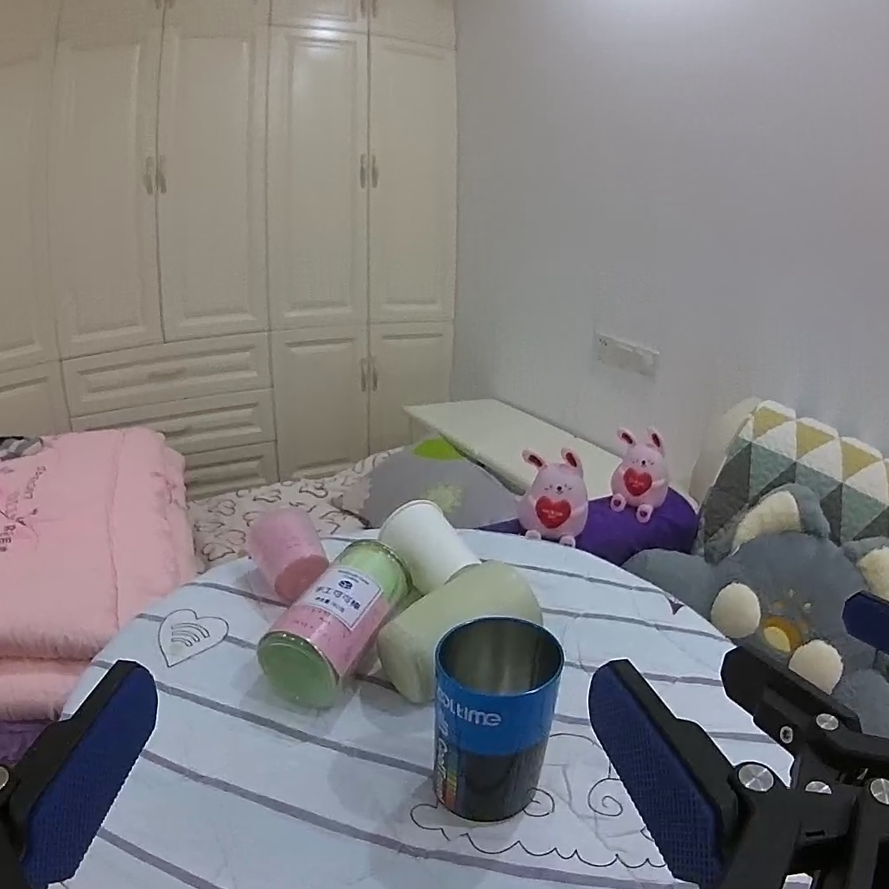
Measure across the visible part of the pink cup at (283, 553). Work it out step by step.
Actual size ~ 5.9 cm
Endpoints: (259, 569), (316, 532)
Apparent size = sqrt((316 - 259)**2 + (569 - 532)**2) = 68 px
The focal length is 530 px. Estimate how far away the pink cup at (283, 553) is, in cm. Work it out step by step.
Distance = focal length * actual size / apparent size = 530 * 5.9 / 68 = 46.0 cm
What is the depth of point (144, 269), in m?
1.607
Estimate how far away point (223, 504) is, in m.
1.590
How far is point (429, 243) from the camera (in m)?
1.964
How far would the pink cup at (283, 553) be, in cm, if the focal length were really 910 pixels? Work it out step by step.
Distance = focal length * actual size / apparent size = 910 * 5.9 / 68 = 79.0 cm
